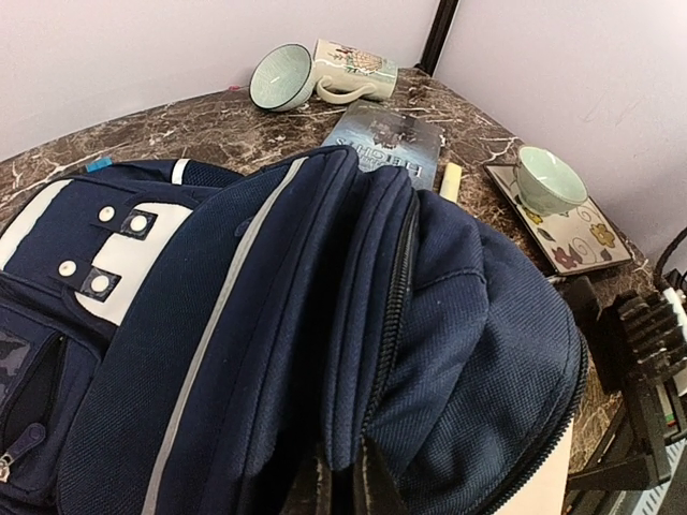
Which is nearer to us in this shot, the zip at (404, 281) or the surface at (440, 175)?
zip at (404, 281)
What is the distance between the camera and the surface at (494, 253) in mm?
108
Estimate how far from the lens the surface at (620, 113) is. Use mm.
497
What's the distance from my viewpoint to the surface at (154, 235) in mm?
244
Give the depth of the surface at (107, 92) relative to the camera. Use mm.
449
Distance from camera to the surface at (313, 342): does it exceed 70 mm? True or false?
true
